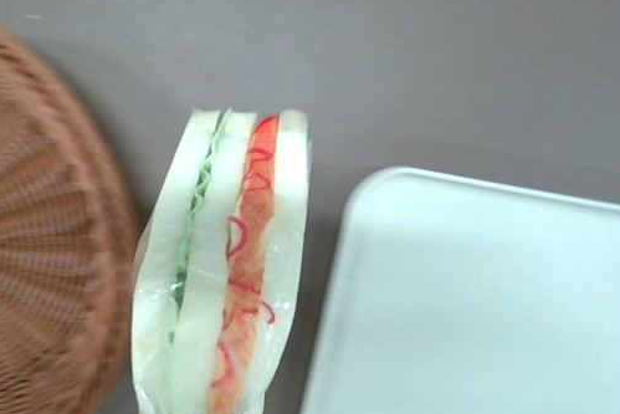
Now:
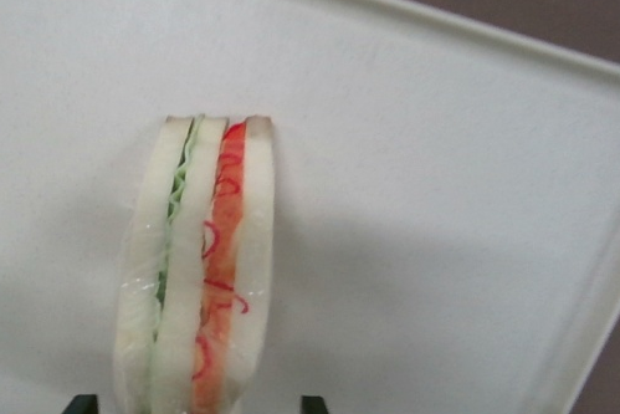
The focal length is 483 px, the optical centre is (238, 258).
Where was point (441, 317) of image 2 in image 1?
out of view
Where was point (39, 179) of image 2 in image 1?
[470, 342]
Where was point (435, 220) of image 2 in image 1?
out of view
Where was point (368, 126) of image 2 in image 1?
out of view
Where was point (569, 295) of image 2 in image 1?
out of view
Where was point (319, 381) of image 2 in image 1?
out of view
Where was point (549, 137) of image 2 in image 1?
out of view
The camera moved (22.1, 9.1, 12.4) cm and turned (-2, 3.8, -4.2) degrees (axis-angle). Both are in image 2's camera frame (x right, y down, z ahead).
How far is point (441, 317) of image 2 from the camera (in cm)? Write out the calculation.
Same point in image 1: out of view, so can't triangulate
Depth by eye ≈ 23.5 cm
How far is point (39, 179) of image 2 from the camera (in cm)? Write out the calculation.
Same point in image 1: (470, 342)
Lens distortion: small
Corrected for the turn = (470, 342) rotated by (2, -3.8, 4.2) degrees = (425, 338)
Parallax in x = 425 - 39 = 386 px
Pixels from centre = 425 - 238 = 187 px
Depth = (focal length * move right - pixels from centre * move ahead) / parallax = (483 * 22.1 - 187 * 12.4) / 386 = (10674.3 - 2318.8) / 386 = 8355.5 / 386 = 21.6 cm
